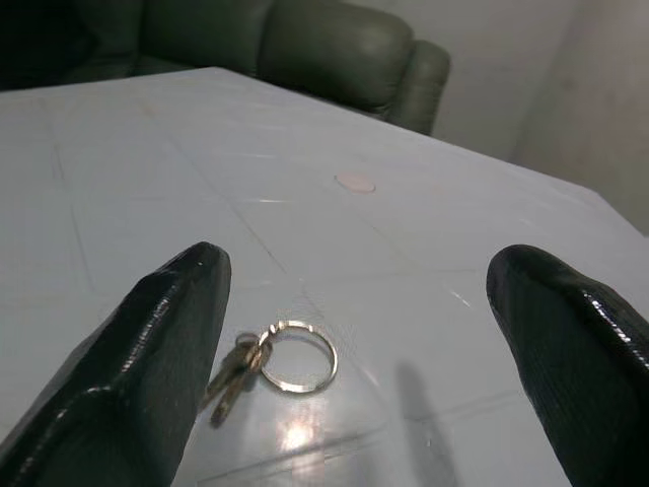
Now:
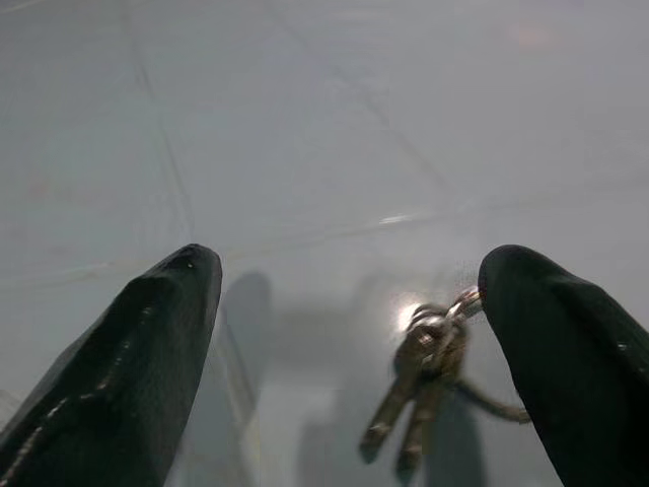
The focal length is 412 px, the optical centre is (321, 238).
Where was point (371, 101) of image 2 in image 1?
[237, 212]
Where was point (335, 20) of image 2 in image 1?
[221, 154]
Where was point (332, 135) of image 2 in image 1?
[205, 230]
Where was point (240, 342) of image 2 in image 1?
hidden
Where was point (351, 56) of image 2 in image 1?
[229, 180]
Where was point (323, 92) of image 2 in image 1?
[204, 202]
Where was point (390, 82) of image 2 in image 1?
[254, 201]
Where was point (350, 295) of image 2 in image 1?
hidden
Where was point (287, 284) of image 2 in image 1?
hidden
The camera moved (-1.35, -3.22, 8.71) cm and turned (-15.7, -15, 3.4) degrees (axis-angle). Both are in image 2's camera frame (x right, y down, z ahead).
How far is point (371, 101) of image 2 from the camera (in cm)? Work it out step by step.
Same point in image 1: (237, 212)
Lens distortion: small
With the camera's turn undone = (237, 212) rotated by (15.7, 15, -3.4) degrees = (340, 97)
Disparity in x = 340 - 371 = -31 px
Pixels from centre = 340 - 321 = 19 px
Depth = (focal length * move right - pixels from centre * move ahead) / disparity = (412 * (-1.35) - 19 * 8.71) / (-31) = (-556.2 - 165.49) / (-31) = -721.69 / (-31) = 23.3 cm
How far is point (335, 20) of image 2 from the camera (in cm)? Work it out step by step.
Same point in image 1: (221, 154)
Lens distortion: small
With the camera's turn undone = (221, 154) rotated by (15.7, 15, -3.4) degrees = (318, 34)
Disparity in x = 318 - 335 = -17 px
Pixels from centre = 318 - 321 = -3 px
Depth = (focal length * move right - pixels from centre * move ahead) / disparity = (412 * (-1.35) - (-3) * 8.71) / (-17) = (-556.2 - (-26.13)) / (-17) = -530.07 / (-17) = 31.2 cm
